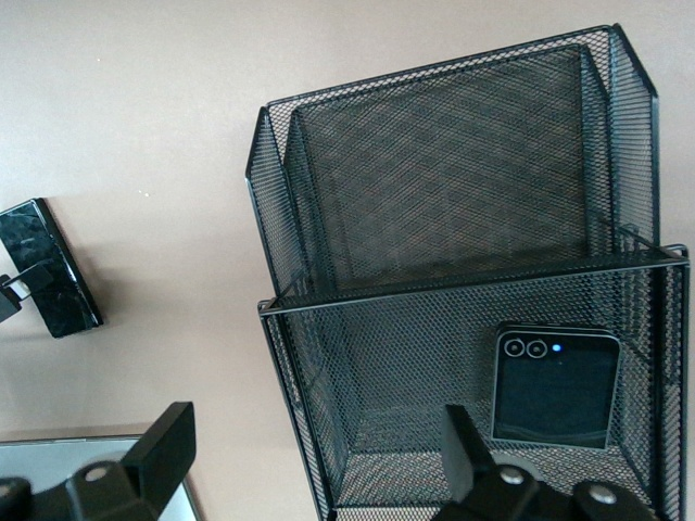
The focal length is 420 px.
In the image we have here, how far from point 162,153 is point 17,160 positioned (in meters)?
0.178

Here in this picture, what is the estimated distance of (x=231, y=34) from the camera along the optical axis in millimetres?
375

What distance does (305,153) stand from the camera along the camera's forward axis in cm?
39.0

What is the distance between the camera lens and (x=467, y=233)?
387mm

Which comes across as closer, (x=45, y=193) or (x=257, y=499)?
(x=45, y=193)

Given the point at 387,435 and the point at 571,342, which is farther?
the point at 387,435

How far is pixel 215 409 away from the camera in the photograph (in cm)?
50.2

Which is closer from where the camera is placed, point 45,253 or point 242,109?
point 242,109

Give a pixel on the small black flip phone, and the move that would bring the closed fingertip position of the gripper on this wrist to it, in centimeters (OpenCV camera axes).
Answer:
(555, 386), offset (14.0, 1.9, 9.9)

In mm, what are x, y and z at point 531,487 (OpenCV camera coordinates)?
(44, 55, 101)

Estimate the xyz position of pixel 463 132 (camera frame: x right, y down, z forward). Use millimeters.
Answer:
(98, -112, 362)

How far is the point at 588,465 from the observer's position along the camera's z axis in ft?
1.113

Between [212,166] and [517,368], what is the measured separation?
1.073 ft

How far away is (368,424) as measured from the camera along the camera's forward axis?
0.442 m

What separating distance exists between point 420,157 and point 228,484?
465mm

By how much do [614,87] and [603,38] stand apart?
0.110 ft

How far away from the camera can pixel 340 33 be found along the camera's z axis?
35.8cm

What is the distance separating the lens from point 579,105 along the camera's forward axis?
340 millimetres
